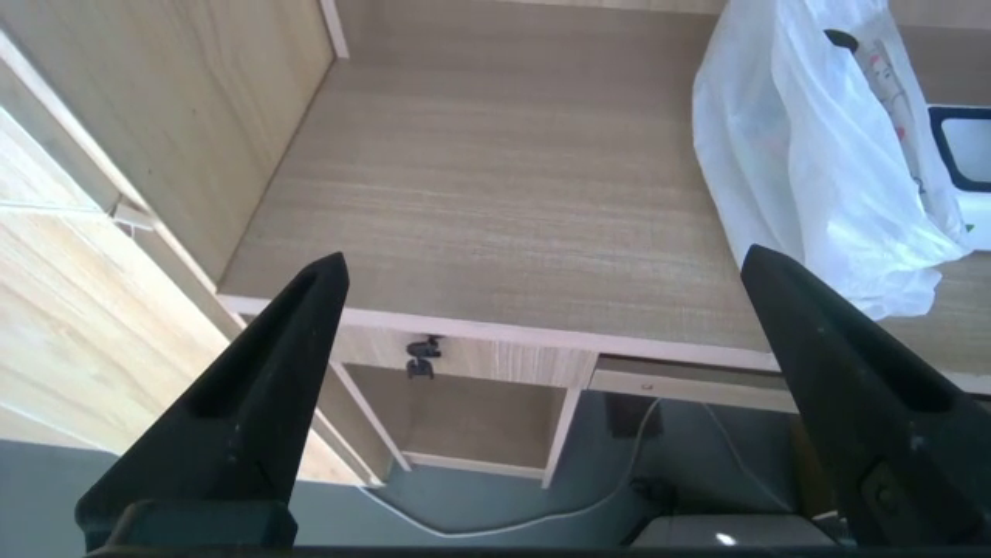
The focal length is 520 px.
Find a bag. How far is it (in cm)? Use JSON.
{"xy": [819, 140], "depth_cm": 32.5}
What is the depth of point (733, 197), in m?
0.416
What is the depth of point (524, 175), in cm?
47.8
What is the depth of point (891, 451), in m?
0.080
